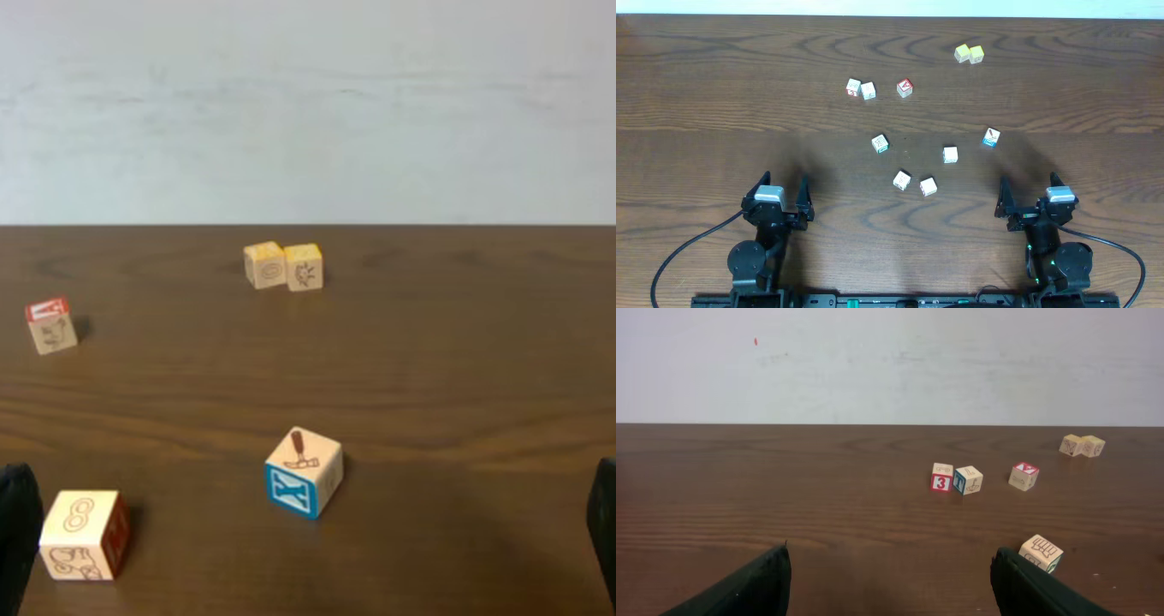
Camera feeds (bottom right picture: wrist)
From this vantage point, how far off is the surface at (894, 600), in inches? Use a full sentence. In this image, the depth of the surface at (894, 600) is roughly 10.3 inches.
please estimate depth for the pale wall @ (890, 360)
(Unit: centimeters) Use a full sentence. Along the camera's viewing axis, the pale wall @ (890, 360) is 53.4 centimeters out.
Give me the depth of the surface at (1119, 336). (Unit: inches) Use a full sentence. The surface at (1119, 336) has a depth from the camera of 21.6 inches.
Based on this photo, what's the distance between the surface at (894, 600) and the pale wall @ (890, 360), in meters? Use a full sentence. The direct distance between the surface at (894, 600) and the pale wall @ (890, 360) works out to 0.426 meters.
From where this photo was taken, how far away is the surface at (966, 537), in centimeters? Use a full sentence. The surface at (966, 537) lies at roughly 33.5 centimeters from the camera.
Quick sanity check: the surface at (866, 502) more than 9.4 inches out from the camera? yes
